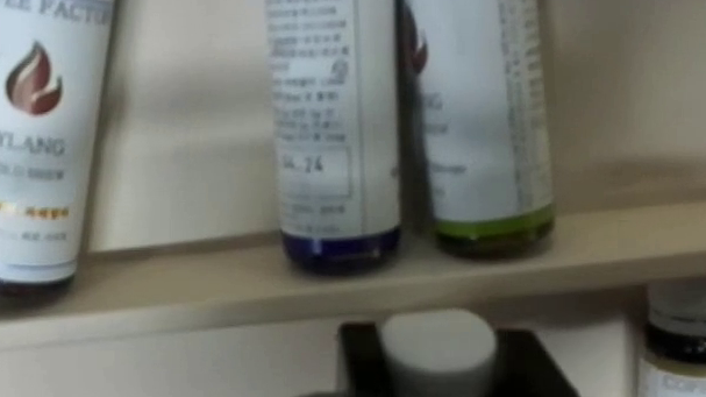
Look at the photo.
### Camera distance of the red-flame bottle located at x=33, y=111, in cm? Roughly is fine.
15 cm

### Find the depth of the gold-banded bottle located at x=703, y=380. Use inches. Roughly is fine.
7 in

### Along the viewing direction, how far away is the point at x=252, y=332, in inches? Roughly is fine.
7 in

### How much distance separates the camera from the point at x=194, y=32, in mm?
172 mm

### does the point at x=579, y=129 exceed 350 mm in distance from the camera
nope

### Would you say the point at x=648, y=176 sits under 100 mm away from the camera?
nope

